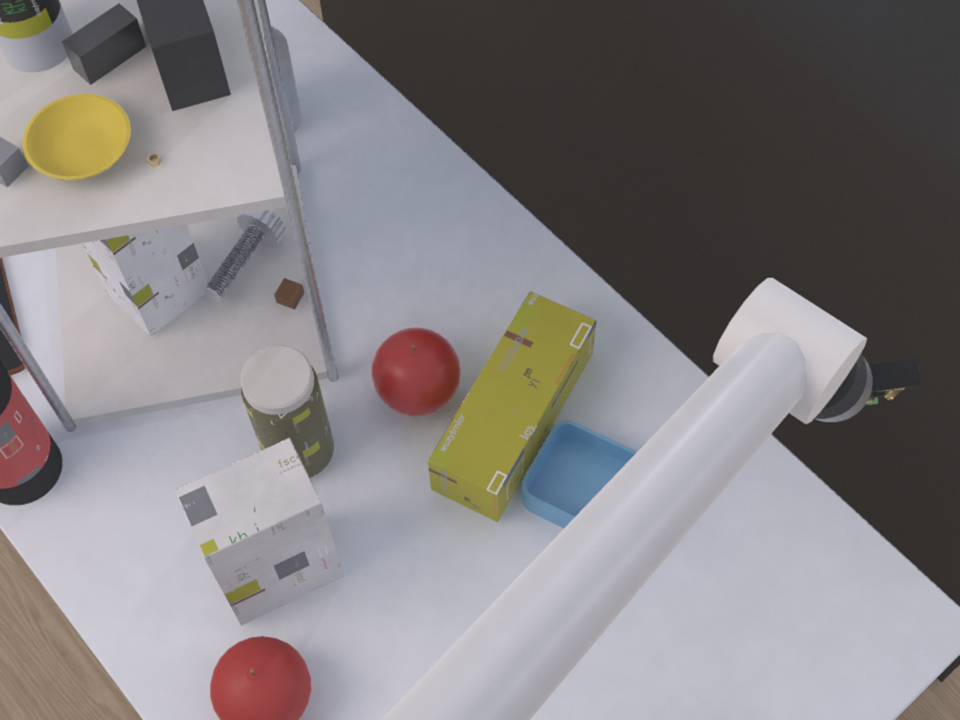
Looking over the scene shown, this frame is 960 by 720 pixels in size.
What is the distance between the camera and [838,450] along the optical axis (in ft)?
5.468

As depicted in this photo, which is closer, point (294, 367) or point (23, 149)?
point (23, 149)

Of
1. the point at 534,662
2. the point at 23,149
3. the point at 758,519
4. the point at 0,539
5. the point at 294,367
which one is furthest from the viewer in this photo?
the point at 0,539

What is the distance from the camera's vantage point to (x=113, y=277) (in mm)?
1262

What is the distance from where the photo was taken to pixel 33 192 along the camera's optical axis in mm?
1055

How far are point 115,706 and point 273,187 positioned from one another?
3.412ft

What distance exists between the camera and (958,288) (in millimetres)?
1290

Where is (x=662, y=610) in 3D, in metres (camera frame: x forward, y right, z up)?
(1.194, 0.161, -0.221)

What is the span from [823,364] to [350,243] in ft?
2.360

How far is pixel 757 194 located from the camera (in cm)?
146.5

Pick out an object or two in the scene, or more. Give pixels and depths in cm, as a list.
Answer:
- block (289, 293): 132.4 cm

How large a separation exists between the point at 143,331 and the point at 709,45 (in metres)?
0.633

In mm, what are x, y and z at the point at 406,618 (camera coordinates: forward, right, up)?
(1194, -65, -228)

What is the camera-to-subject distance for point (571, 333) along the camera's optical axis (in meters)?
1.255

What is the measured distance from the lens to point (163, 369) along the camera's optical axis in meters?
1.303

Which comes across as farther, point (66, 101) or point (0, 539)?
point (0, 539)

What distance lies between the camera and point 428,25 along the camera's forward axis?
1.851m

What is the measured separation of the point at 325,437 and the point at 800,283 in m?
0.590
